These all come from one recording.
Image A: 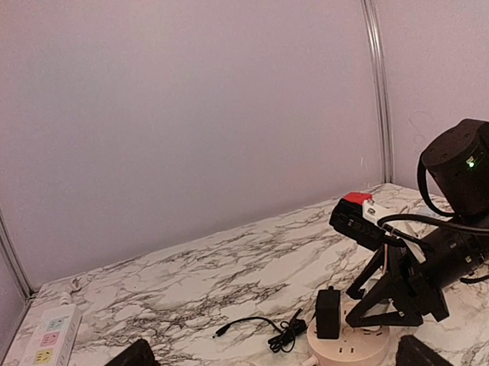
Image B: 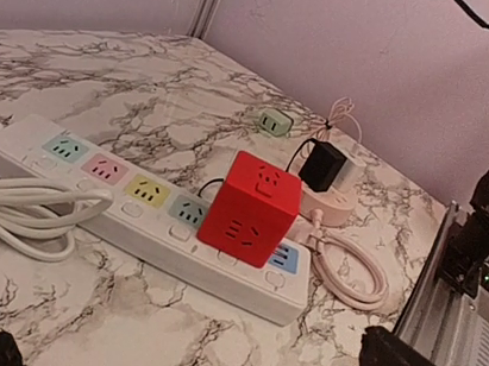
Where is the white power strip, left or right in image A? left
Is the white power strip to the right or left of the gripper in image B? left
